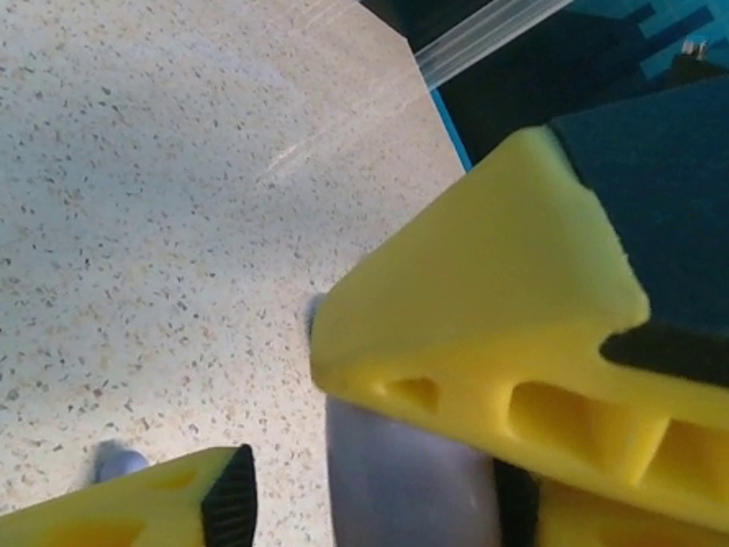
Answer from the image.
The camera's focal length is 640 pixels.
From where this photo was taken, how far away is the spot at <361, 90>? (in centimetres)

It's roughly 56.3 centimetres from the lens.

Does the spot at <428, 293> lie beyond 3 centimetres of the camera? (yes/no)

yes

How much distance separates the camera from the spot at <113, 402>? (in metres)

It's 0.221 metres away.

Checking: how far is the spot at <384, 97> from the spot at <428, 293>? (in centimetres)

Looks like 56.5 centimetres.

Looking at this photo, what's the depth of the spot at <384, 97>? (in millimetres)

Maybe 606 millimetres.

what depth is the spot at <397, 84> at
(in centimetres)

It's about 66.1 centimetres away.

